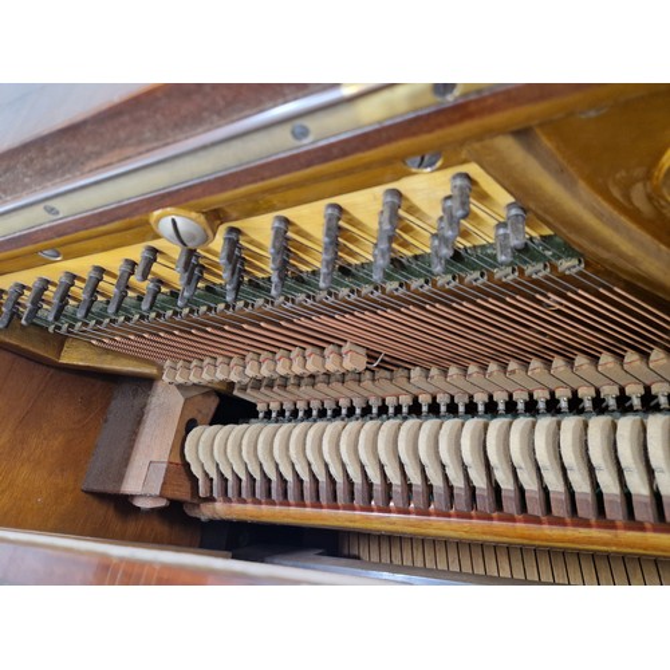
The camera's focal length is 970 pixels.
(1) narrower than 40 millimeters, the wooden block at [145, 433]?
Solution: Nope
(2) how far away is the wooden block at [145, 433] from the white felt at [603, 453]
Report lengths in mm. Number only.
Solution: 409
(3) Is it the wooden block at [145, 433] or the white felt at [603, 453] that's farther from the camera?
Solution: wooden block
